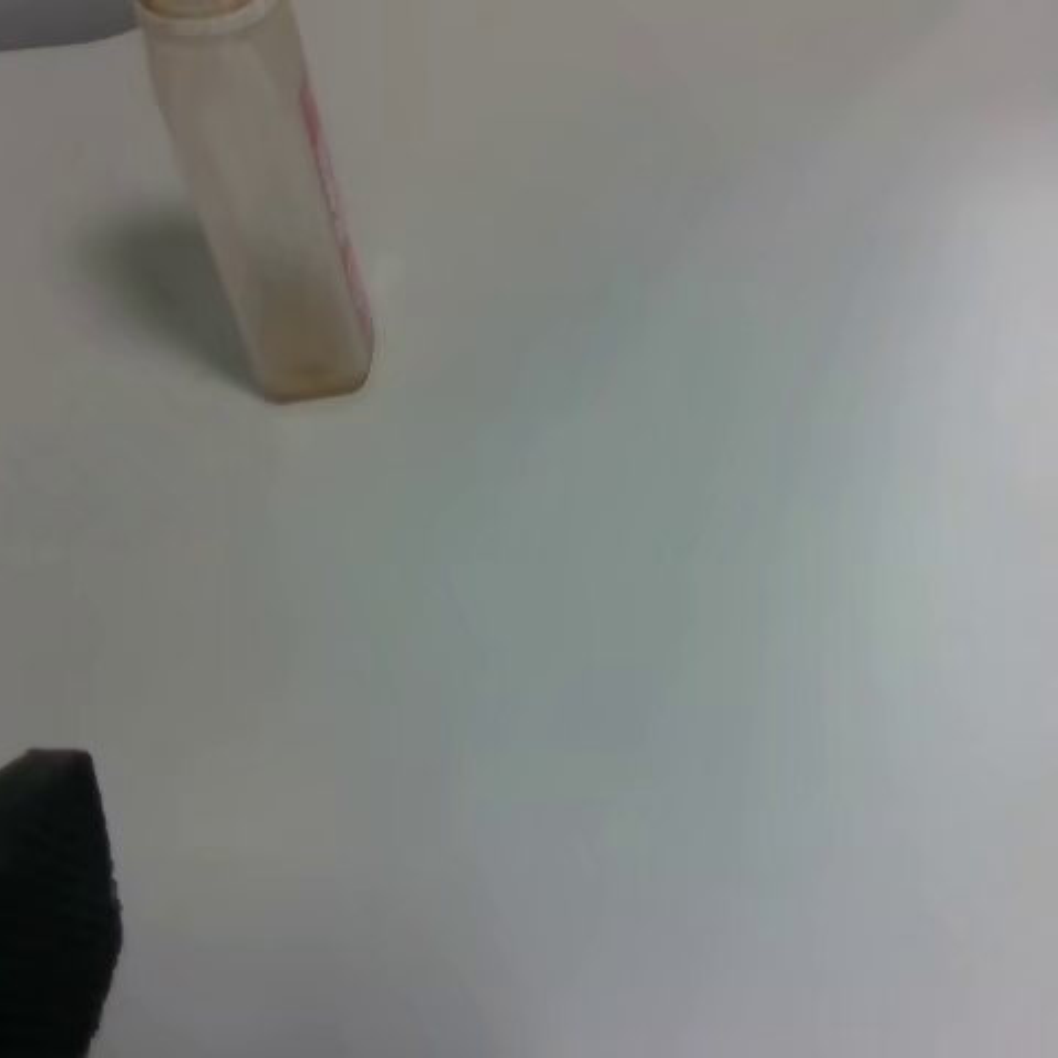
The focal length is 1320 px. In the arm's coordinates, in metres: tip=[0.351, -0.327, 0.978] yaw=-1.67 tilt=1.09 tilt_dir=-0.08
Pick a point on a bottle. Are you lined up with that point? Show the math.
Bottle: at (236, 104)
Going straight down, the gripper lands: below the picture
Gap right in the picture ~ -0.110 m
Gap up in the picture ~ 0.273 m
Picture right, in the arm's axes = (cos(yaw), sin(yaw)) = (cos(-1.67), sin(-1.67)) = (-0.099, -0.995)
Picture up, in the arm's axes = (-sin(yaw), cos(yaw)) = (0.995, -0.099)
Move = gap right * picture right + gap up * picture up = -0.110 * (-0.099, -0.995) + 0.273 * (0.995, -0.099) = (0.283, 0.082) m
Target = tip + move = (0.351, -0.327) + (0.283, 0.082) = (0.634, -0.245) m
Distance to move = sqrt(0.283**2 + 0.082**2) = 0.295 m
Lined up (within 0.02 m)? 0.295 >= 0.02, so no
